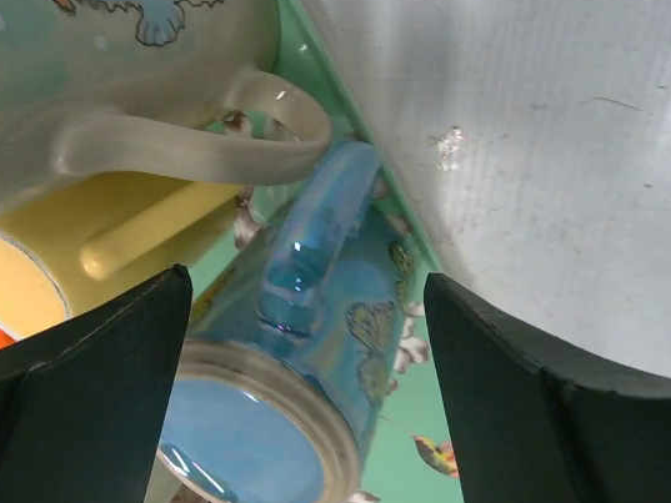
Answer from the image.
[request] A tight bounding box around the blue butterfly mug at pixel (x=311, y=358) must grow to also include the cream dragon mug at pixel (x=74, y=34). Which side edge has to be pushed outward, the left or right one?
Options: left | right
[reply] left
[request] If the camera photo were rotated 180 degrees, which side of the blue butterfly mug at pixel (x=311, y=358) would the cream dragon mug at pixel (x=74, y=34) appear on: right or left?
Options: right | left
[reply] right
